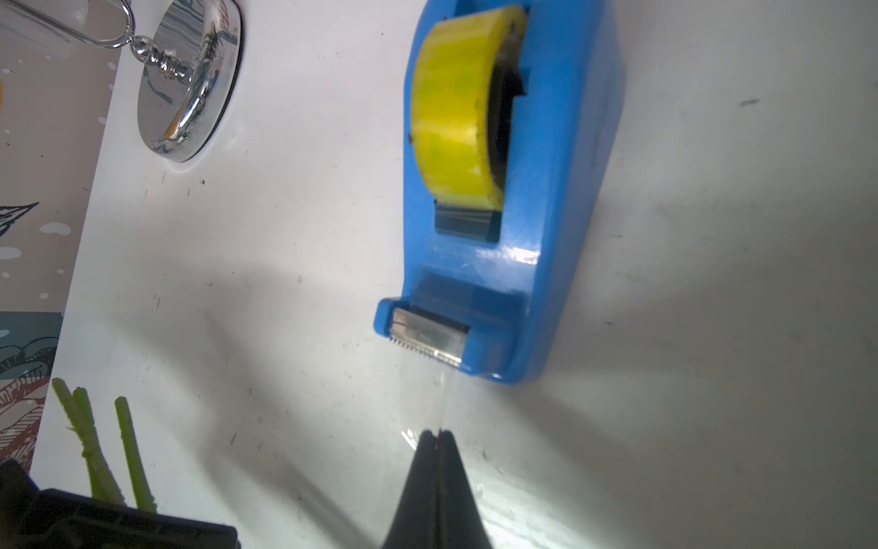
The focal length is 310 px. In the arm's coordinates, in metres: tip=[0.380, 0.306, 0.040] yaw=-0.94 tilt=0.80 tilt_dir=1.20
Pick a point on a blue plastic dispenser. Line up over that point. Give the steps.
Blue plastic dispenser: at (546, 237)
Where the gripper would land: (474, 423)
Offset right in the image: about 0.037 m
Offset up in the image: about 0.056 m
Image right, in the arm's axes = (cos(yaw), sin(yaw)) = (cos(-0.94), sin(-0.94)) = (0.590, -0.808)
Image up, in the arm's axes = (-sin(yaw), cos(yaw)) = (0.808, 0.590)
Move = offset right * image right + offset up * image up = 0.037 * (0.590, -0.808) + 0.056 * (0.808, 0.590) = (0.067, 0.003) m
New position = tip + move = (0.380, 0.306) + (0.067, 0.003) = (0.447, 0.309) m
Length of the move = sqrt(0.067^2 + 0.003^2) = 0.067 m
Lined up to begin with (within 0.02 m)? 0.067 >= 0.02, so no
